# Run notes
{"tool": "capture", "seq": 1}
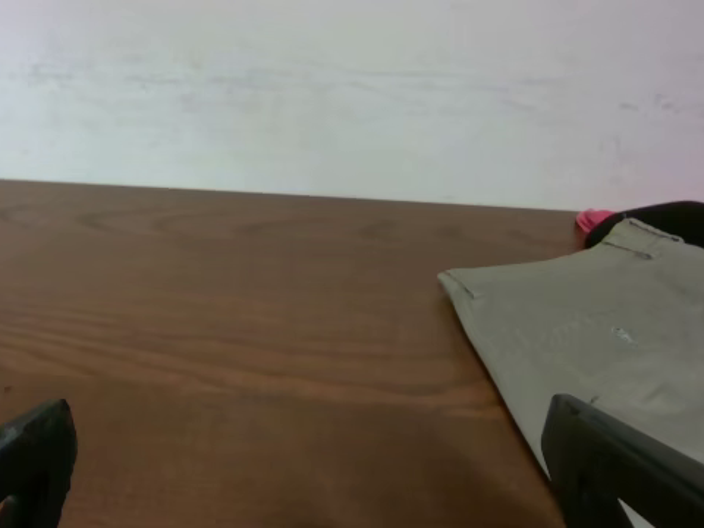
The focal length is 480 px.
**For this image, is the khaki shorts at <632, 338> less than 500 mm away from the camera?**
yes

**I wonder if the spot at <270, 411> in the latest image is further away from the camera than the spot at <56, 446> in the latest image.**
yes

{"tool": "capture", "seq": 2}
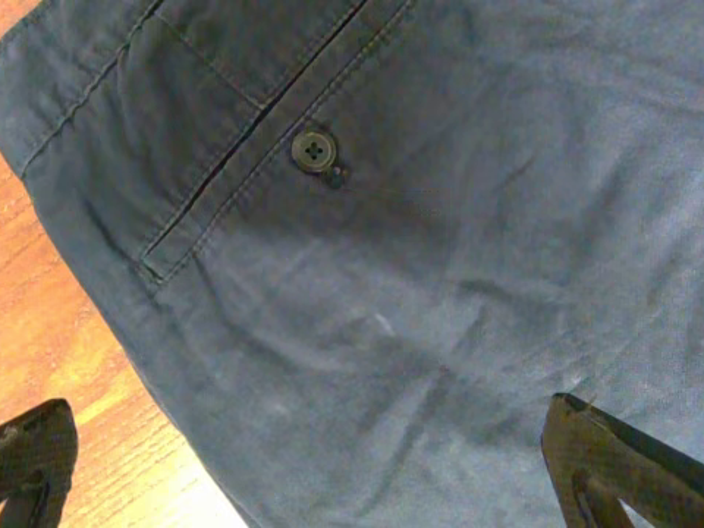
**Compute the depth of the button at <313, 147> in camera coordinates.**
Around 164 mm.

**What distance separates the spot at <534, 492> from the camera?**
170 mm.

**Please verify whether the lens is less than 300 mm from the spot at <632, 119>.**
yes

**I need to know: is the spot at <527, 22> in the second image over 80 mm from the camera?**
yes

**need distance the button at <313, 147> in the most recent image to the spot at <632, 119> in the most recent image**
I'd say 104 mm.

